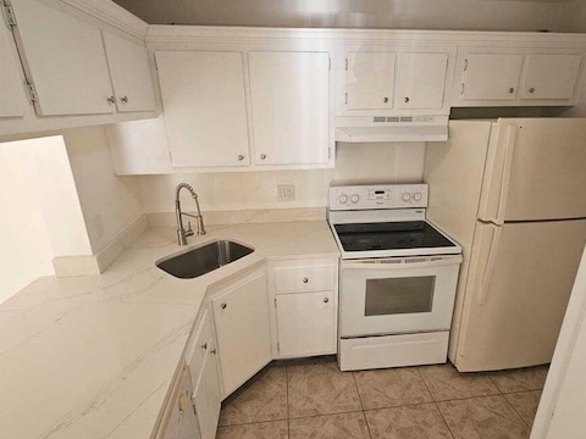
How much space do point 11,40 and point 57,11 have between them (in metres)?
0.26

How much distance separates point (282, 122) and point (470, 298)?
1561mm

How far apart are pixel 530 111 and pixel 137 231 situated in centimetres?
292

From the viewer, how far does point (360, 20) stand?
6.72 feet

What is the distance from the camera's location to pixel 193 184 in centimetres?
233

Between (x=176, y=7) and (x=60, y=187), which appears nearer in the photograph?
(x=60, y=187)

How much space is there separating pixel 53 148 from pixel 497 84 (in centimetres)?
242

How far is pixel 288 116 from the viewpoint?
75.7 inches

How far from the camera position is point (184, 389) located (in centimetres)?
121

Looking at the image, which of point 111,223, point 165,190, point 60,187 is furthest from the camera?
point 165,190

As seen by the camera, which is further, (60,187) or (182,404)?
(60,187)

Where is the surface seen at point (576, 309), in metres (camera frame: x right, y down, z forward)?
(1.04, 0.33, 1.06)

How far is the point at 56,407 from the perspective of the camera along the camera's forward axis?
95 centimetres

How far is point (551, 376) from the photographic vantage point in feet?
3.90

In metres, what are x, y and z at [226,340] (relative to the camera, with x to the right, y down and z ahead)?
(-0.35, 0.67, 1.78)

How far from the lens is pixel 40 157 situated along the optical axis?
1.54 meters

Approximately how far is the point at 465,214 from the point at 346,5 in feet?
5.03

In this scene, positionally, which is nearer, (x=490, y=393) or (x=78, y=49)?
(x=78, y=49)

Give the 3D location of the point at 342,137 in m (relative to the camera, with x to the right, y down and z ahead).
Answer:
(0.31, -0.50, 1.91)

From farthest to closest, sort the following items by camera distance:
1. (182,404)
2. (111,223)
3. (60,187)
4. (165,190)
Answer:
(165,190)
(111,223)
(60,187)
(182,404)

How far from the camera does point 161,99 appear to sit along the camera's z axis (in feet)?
6.10

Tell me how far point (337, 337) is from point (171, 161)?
5.03ft

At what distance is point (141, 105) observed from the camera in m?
1.65
